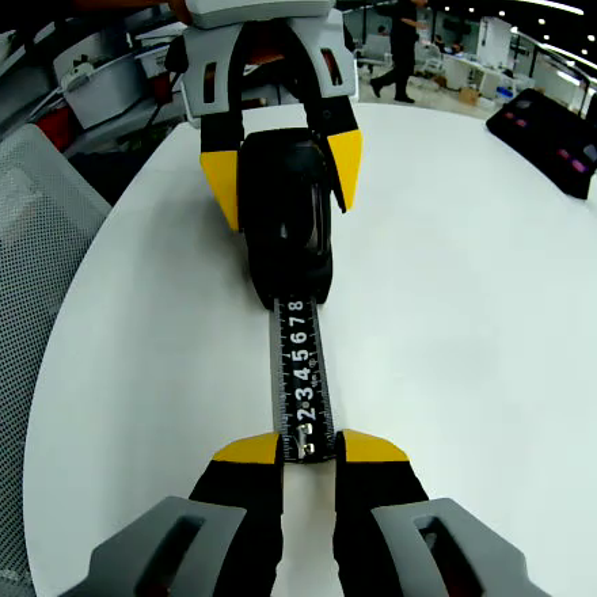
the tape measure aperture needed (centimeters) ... 2.5
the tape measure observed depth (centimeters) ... 11.8
